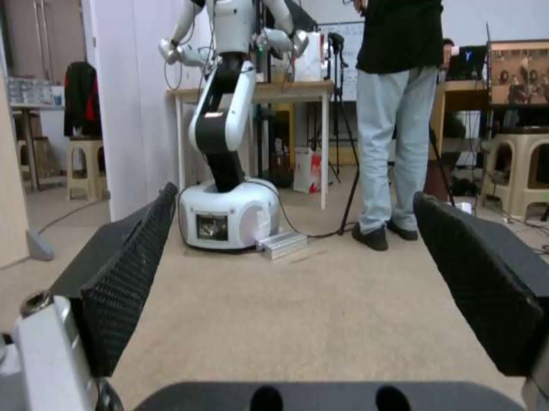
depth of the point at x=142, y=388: 68 cm.
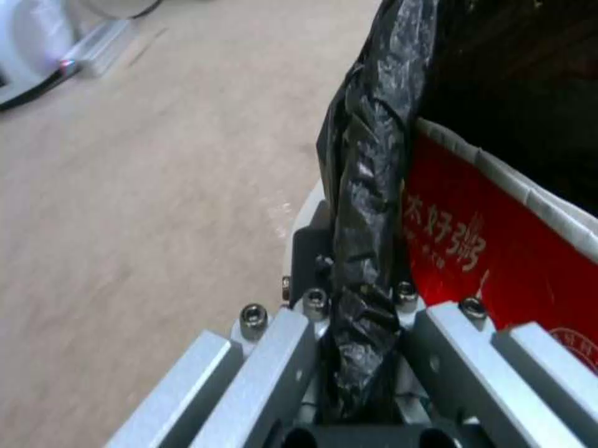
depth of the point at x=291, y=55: 96 cm.
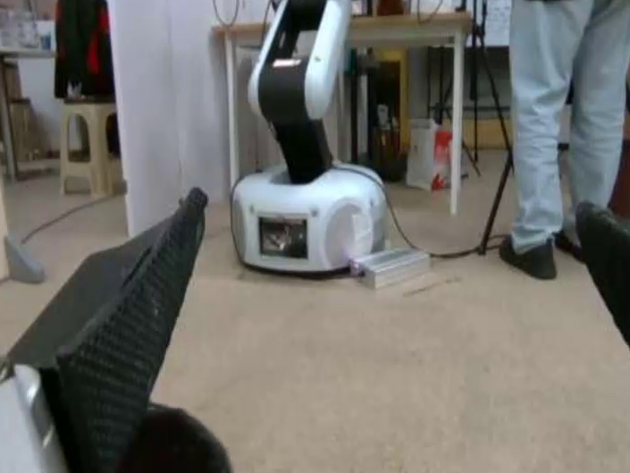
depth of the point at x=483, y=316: 115 cm.
